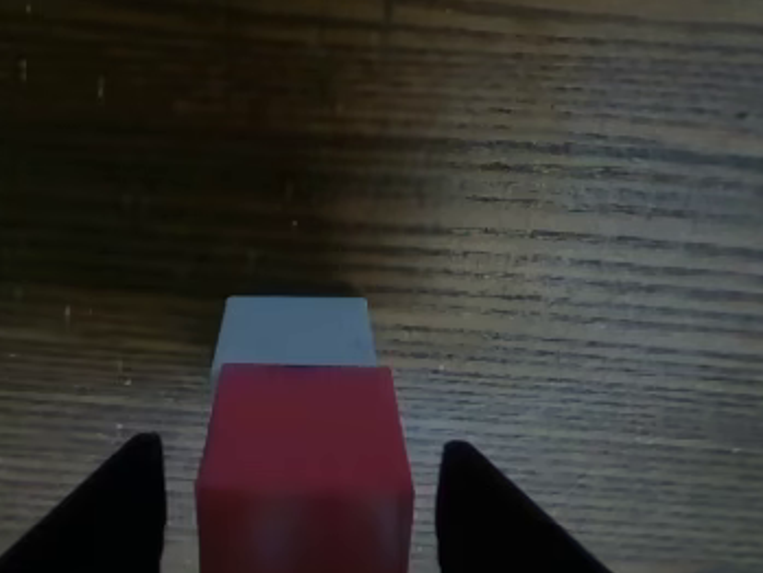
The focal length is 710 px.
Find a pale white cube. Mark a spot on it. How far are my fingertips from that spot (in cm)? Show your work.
Where the fingertips would meet: at (292, 483), depth: about 9.6 cm
Pale white cube: at (296, 333), depth: about 11.8 cm
Forward = object depth - fingertip depth = 11.8 - 9.6 = 2.2 cm
Right of the fingertips: about 0.1 cm
Down from the fingertips: about -1.7 cm
Total distance = sqrt(forward^2 + right^2 + down^2) = sqrt(2.2^2 + 0.1^2 + (-1.7)^2) = 2.8 cm
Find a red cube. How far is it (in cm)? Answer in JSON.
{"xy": [302, 486], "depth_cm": 8.3}
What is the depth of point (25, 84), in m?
0.12
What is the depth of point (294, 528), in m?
0.08
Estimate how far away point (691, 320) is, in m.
0.13
